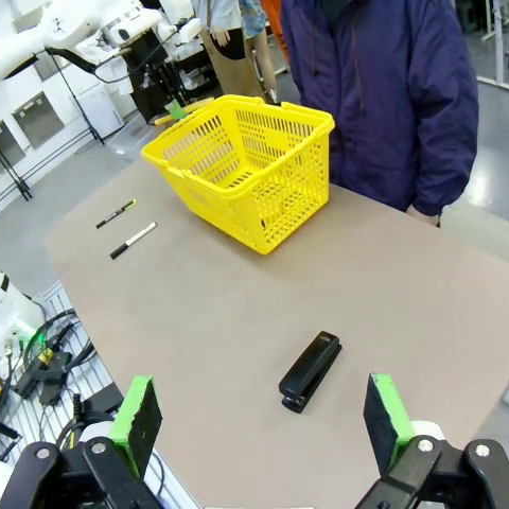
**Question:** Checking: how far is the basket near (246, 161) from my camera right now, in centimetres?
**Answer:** Somewhere near 93.0 centimetres.

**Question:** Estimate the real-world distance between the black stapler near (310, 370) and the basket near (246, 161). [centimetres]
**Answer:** Estimated: 59.1 centimetres.

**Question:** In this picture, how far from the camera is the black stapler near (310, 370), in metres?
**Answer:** Roughly 0.502 metres.

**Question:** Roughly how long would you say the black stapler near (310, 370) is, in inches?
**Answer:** It's 4.7 inches long.

